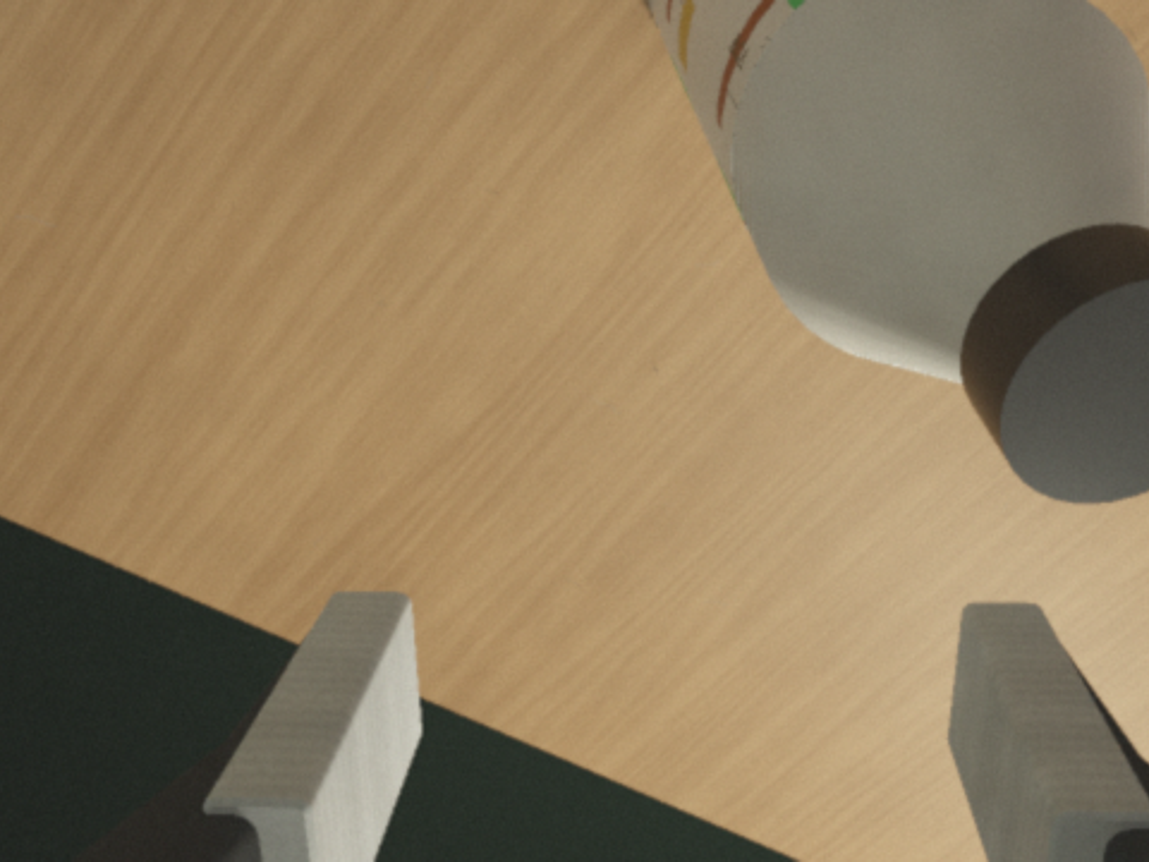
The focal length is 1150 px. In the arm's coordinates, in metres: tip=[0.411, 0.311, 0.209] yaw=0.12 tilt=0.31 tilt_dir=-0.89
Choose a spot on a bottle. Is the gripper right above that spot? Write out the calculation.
Bottle: pixel (977, 219)
Going straight down, the gripper lands at: (563, 67)
Offset right in the picture ≈ 0.041 m
Offset up in the picture ≈ 0.033 m (as if seen from straight overhead; perspective puts the point's pixel below the landing spot)
Picture right, in the arm's axes = (cos(yaw), sin(yaw)) = (cos(0.12), sin(0.12)) = (0.993, 0.120)
Picture up, in the arm's axes = (-sin(yaw), cos(yaw)) = (-0.120, 0.993)
Move = offset right · picture right + offset up · picture up = 0.041 · (0.993, 0.120) + 0.033 · (-0.120, 0.993) = (0.037, 0.038) m
New position = tip + move = (0.411, 0.311) + (0.037, 0.038) = (0.448, 0.349) m
Distance to move = √(0.037² + 0.038²) = 0.053 m
Lined up (within 0.02 m)? 0.053 ≥ 0.02, so no
